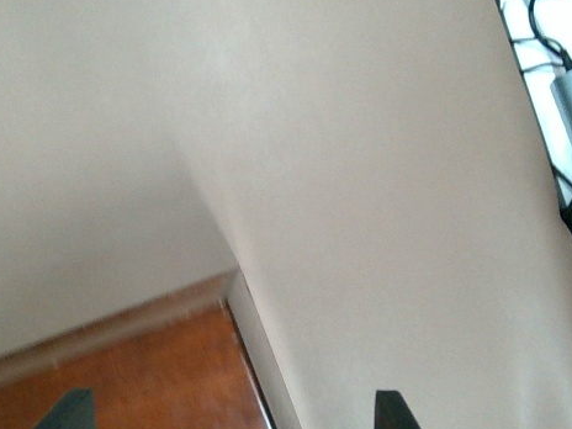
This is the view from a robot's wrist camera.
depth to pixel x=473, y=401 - 0.517 m
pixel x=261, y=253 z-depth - 0.507 m
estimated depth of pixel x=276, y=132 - 0.511 m
